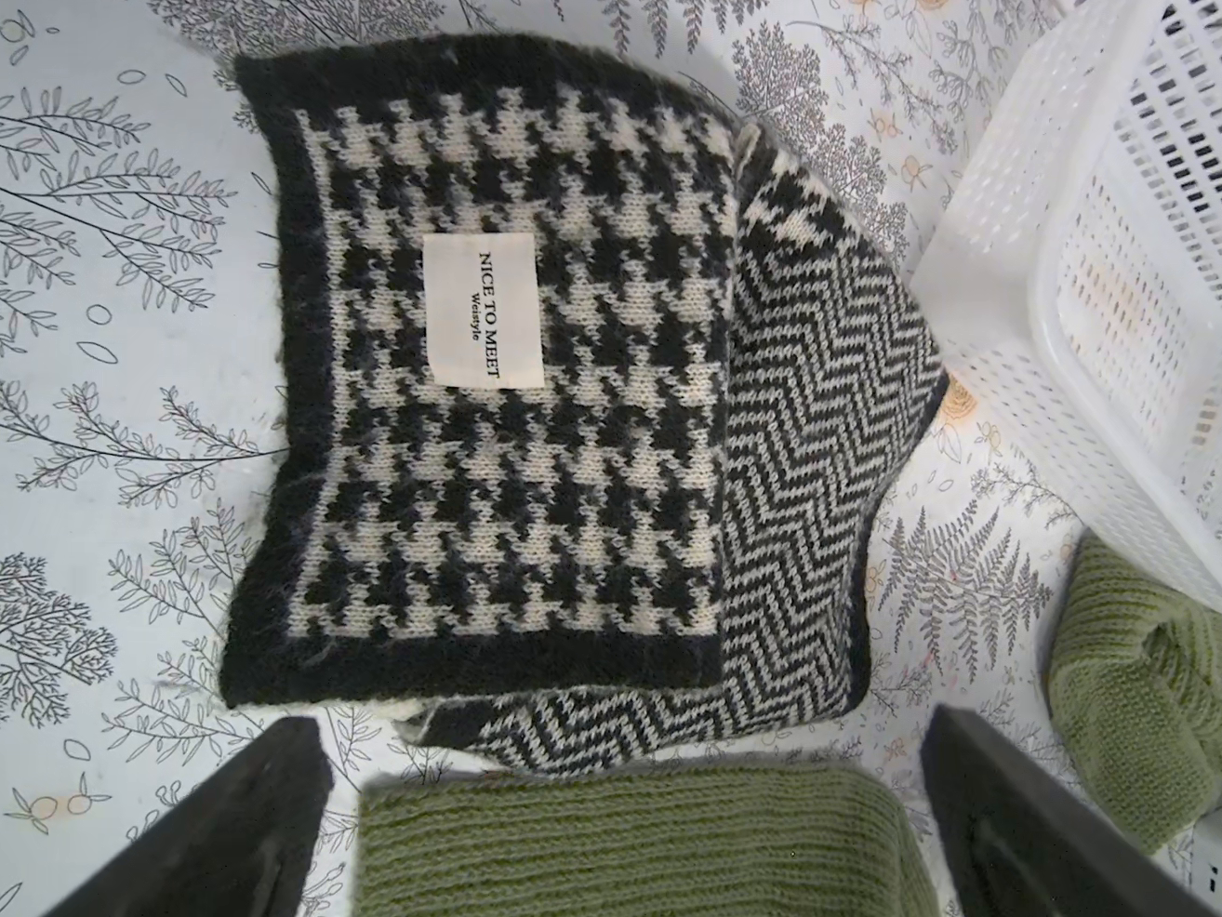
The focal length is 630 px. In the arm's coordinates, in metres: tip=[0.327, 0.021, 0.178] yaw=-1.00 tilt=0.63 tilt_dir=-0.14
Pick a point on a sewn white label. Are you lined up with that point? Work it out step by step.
Sewn white label: at (485, 308)
Where the gripper would land if lowered straight down: (454, 546)
Offset right in the image: about 0.011 m
Offset up in the image: about 0.073 m
Image right, in the arm's axes = (cos(yaw), sin(yaw)) = (cos(-1.00), sin(-1.00)) = (0.540, -0.841)
Image up, in the arm's axes = (-sin(yaw), cos(yaw)) = (0.841, 0.540)
Move = offset right * image right + offset up * image up = 0.011 * (0.540, -0.841) + 0.073 * (0.841, 0.540) = (0.067, 0.030) m
Target = tip + move = (0.327, 0.021) + (0.067, 0.030) = (0.394, 0.051) m
Length of the move = sqrt(0.067^2 + 0.030^2) = 0.073 m
Lined up (within 0.02 m)? 0.073 >= 0.02, so no
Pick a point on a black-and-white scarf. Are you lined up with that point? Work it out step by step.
Black-and-white scarf: at (534, 498)
Where the gripper would land if lowered straight down: (454, 546)
Offset right in the image: about 0.026 m
Offset up in the image: about 0.013 m
Image right, in the arm's axes = (cos(yaw), sin(yaw)) = (cos(-1.00), sin(-1.00)) = (0.540, -0.841)
Image up, in the arm's axes = (-sin(yaw), cos(yaw)) = (0.841, 0.540)
Move = offset right * image right + offset up * image up = 0.026 * (0.540, -0.841) + 0.013 * (0.841, 0.540) = (0.025, -0.015) m
Target = tip + move = (0.327, 0.021) + (0.025, -0.015) = (0.352, 0.006) m
Length of the move = sqrt(0.025^2 + (-0.015)^2) = 0.029 m
Lined up (within 0.02 m)? 0.029 >= 0.02, so no
